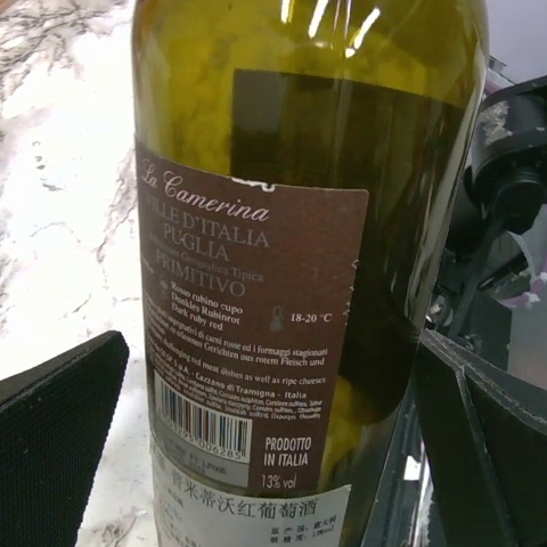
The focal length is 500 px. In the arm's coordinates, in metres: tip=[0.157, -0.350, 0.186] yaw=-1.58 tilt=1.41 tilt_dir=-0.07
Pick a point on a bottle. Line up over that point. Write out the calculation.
Bottle: pixel (307, 97)
Going straight down, the gripper lands at: (265, 342)
Offset right in the picture ≈ -0.021 m, ignoring height (the point only appears right of the landing spot because of the viewpoint)
Offset up in the picture ≈ 0.009 m
Picture right, in the arm's axes = (cos(yaw), sin(yaw)) = (cos(-1.58), sin(-1.58)) = (-0.009, -1.000)
Picture up, in the arm's axes = (-sin(yaw), cos(yaw)) = (1.000, -0.009)
Move = offset right × picture right + offset up × picture up = -0.021 × (-0.009, -1.000) + 0.009 × (1.000, -0.009) = (0.009, 0.021) m
Target = tip + move = (0.157, -0.350) + (0.009, 0.021) = (0.166, -0.329) m
Distance to move = √(0.009² + 0.021²) = 0.023 m
Lined up to begin with (within 0.02 m)? 0.023 ≥ 0.02, so no
